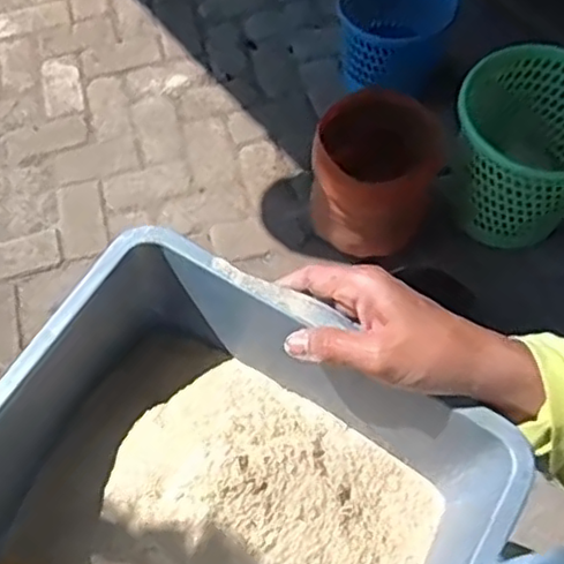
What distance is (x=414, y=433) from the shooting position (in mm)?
450

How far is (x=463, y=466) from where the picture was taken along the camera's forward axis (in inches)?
17.52

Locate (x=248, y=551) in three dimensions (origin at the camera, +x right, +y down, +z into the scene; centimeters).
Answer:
(-1.9, 15.2, 40.7)

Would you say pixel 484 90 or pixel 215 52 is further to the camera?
pixel 215 52

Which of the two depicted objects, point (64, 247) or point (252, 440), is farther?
point (64, 247)

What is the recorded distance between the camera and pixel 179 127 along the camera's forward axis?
5.893ft

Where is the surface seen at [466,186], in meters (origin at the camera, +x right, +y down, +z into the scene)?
(0.411, -0.213, 1.676)

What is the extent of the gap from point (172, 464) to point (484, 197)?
119.2cm

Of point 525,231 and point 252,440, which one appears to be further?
point 525,231

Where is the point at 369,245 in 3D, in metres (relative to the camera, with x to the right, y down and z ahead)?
(0.174, -0.073, 1.483)

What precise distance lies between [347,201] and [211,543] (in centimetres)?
106.6

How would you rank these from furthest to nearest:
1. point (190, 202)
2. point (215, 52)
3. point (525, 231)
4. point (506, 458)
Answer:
1. point (215, 52)
2. point (190, 202)
3. point (525, 231)
4. point (506, 458)

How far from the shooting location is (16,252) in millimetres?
1598

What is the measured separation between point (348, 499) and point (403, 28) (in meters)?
1.365

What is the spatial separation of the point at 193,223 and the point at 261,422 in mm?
1218

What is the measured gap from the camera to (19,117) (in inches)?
71.30

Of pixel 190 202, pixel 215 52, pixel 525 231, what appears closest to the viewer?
pixel 525 231

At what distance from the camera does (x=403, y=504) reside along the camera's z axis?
459 mm

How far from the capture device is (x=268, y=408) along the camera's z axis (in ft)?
1.523

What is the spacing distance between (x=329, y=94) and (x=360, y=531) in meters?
1.541

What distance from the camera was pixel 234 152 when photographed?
1769 millimetres

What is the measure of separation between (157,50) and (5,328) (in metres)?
0.810

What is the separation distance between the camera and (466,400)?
1.348ft
